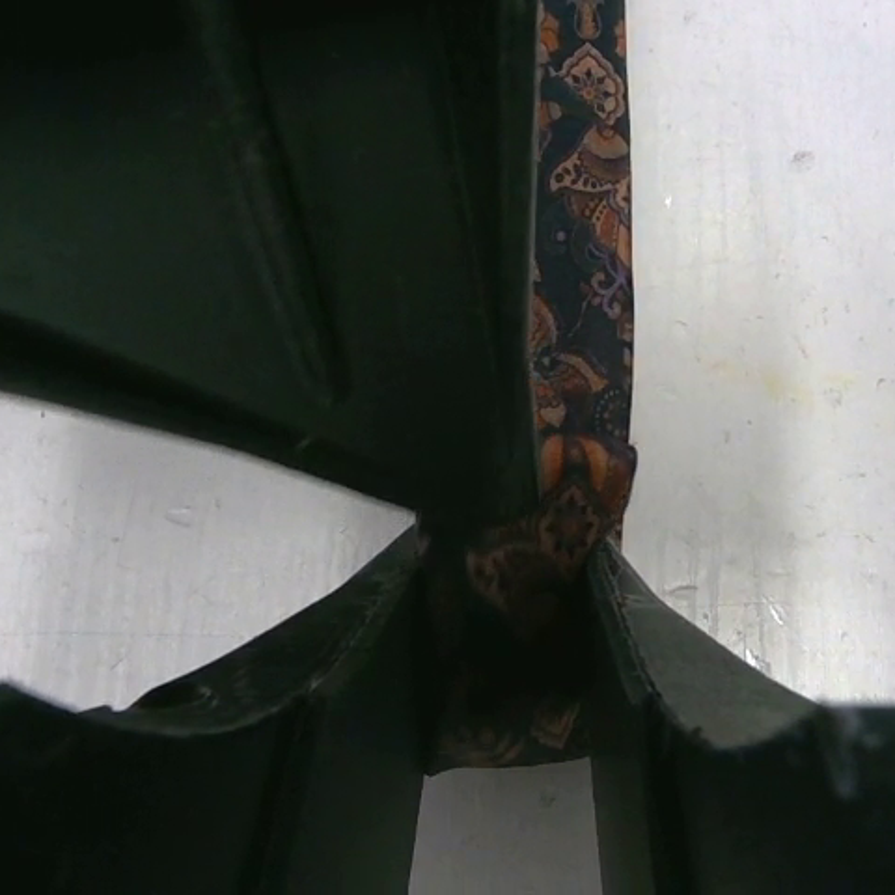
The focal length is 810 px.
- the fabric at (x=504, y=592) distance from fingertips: 0.9 inches
